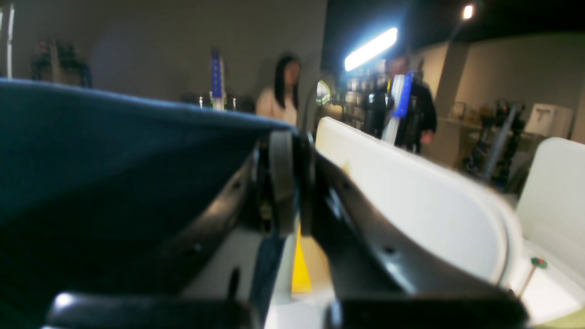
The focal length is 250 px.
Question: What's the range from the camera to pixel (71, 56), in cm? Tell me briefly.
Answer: 179 cm.

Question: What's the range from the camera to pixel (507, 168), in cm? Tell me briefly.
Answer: 305 cm.

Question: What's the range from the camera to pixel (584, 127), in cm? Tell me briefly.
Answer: 309 cm.

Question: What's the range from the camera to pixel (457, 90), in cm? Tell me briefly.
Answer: 414 cm.

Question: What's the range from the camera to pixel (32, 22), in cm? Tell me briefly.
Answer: 168 cm.

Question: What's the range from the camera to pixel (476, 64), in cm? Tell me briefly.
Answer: 393 cm.

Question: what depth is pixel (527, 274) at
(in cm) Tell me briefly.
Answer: Around 93 cm.

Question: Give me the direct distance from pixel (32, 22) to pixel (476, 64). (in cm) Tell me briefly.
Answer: Just about 525 cm.

